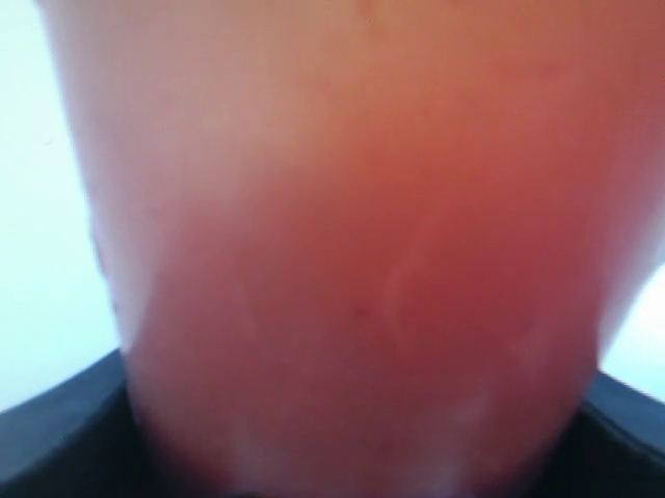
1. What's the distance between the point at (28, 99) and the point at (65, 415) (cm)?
about 25.1 centimeters
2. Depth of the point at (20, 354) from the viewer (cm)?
about 17.0 centimeters
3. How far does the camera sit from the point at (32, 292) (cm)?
about 18.7 centimeters
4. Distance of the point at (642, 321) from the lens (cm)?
about 17.7 centimeters
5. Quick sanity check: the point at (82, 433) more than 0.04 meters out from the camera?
yep
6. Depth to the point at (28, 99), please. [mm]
about 270 millimeters
